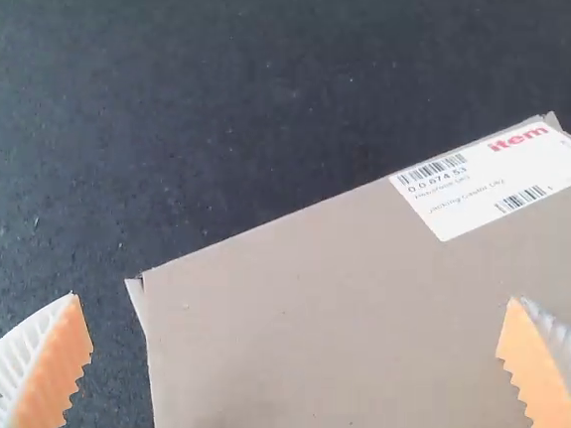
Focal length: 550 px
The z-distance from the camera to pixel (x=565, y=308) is 5.8in.
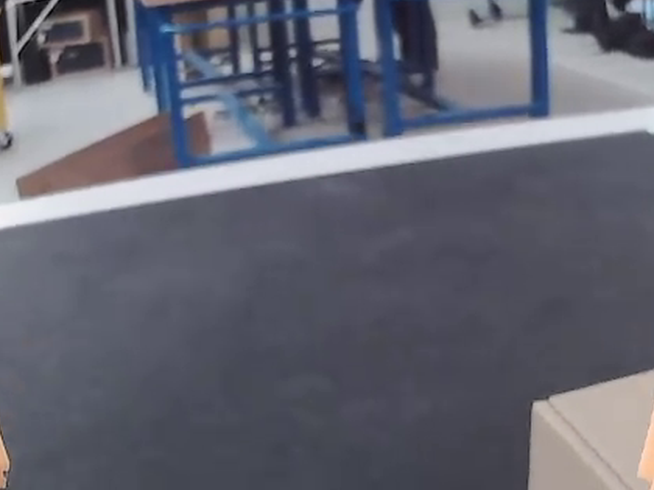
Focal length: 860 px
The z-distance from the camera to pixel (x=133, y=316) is 26.7in.
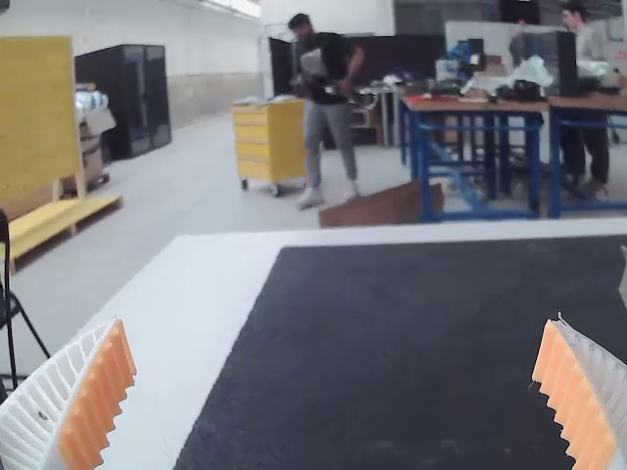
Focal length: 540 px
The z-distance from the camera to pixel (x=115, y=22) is 231.0in.
